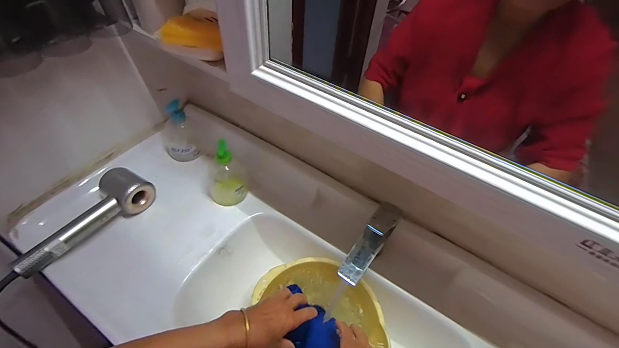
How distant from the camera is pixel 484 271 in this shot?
1.890 ft

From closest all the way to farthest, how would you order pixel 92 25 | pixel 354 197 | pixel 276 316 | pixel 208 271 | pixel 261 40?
pixel 261 40 < pixel 276 316 < pixel 92 25 < pixel 208 271 < pixel 354 197

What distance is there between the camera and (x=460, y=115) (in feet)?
2.121

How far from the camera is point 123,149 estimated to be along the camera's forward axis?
0.728 meters

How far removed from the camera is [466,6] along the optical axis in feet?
1.892

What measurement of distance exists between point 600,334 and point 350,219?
0.466 m

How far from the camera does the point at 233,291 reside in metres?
0.630

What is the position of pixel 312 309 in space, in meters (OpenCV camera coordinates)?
(0.005, 0.232, 0.495)

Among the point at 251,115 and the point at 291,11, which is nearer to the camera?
the point at 251,115

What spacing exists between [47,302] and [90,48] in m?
0.702

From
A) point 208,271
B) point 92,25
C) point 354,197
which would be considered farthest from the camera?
point 354,197

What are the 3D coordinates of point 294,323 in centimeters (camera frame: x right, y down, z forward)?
(-2.3, 23.6, 45.6)

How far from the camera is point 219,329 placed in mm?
403

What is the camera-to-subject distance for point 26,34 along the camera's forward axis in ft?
1.441

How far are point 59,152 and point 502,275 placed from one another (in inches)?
36.35

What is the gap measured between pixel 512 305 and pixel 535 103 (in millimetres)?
397

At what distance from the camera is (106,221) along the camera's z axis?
1.961 ft

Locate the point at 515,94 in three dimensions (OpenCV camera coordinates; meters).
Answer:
(0.422, -0.163, 0.593)

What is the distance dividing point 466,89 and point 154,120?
75.0cm

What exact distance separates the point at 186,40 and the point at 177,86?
0.310 m

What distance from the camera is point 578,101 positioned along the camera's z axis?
21.43 inches

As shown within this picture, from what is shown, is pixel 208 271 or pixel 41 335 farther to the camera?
pixel 41 335

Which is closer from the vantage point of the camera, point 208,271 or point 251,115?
point 208,271
